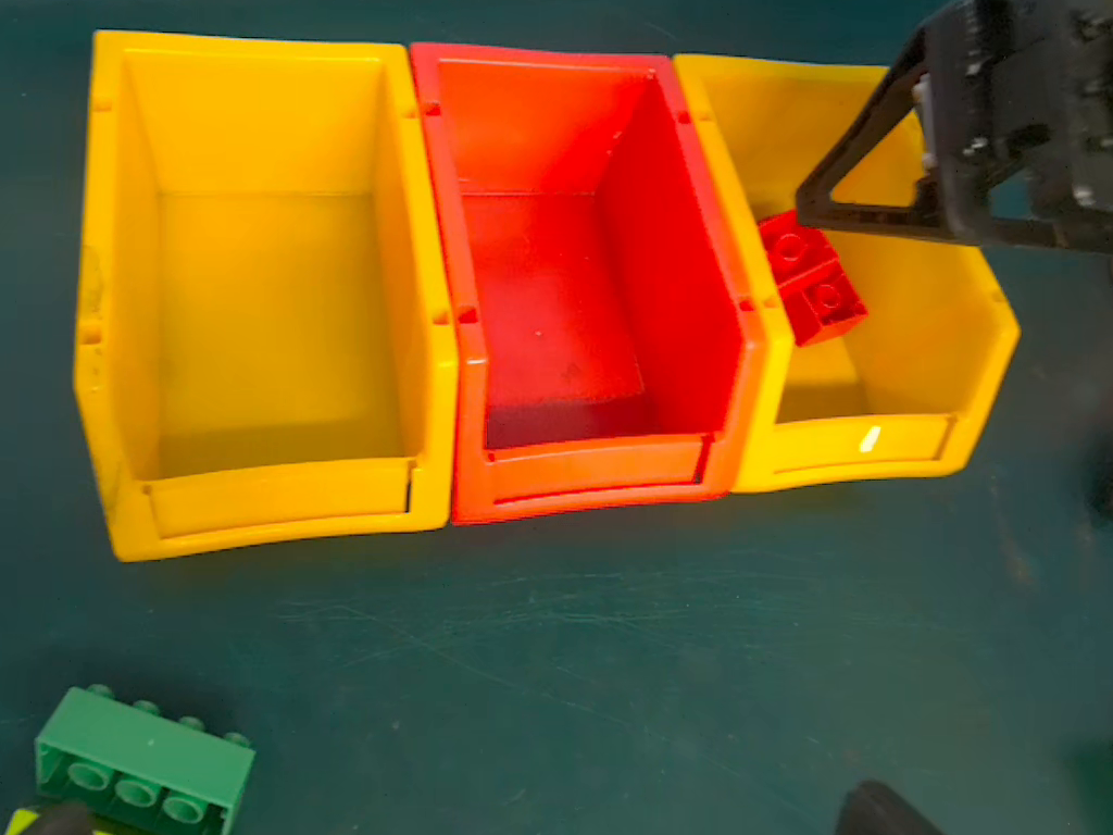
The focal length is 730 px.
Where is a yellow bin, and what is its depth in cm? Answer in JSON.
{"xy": [263, 378], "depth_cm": 31.5}
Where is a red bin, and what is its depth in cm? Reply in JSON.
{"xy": [596, 278], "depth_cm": 36.3}
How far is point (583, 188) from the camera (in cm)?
37.8
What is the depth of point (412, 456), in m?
0.27
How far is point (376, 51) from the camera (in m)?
0.29
